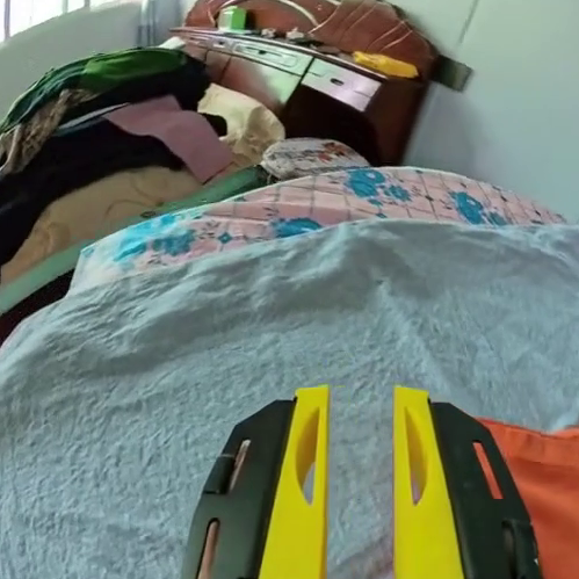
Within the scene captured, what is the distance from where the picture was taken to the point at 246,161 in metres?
1.431

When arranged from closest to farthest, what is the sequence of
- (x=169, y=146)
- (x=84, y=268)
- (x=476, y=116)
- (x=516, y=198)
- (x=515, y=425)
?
(x=515, y=425), (x=84, y=268), (x=516, y=198), (x=476, y=116), (x=169, y=146)

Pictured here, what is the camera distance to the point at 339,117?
1291 mm

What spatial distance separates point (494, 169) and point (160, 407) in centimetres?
125.2

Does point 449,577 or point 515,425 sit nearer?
point 449,577

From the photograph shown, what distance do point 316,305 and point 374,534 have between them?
22.4 centimetres

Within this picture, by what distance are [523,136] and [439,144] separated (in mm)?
348

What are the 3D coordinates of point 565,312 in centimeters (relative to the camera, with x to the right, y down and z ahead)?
(42.6, 0.5, 40.0)

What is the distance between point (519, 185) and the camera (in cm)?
96.3

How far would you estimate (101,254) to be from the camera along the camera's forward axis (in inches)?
16.45

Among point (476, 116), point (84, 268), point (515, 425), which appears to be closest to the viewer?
point (515, 425)

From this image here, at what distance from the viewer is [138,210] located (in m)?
1.338

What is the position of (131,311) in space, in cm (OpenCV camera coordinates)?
(-15.4, 1.3, 31.0)

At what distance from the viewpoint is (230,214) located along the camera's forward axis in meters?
0.455

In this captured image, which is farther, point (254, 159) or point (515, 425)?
point (254, 159)

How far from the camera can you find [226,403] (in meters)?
0.268

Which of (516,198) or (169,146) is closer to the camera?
(516,198)

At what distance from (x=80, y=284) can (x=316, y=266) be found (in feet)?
0.971

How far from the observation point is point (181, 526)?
0.195 metres

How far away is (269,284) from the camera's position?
343 millimetres

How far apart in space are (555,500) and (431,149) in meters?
1.333

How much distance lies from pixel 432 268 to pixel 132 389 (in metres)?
0.361

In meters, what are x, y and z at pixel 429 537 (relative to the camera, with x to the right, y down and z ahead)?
(0.030, 0.054, 0.053)
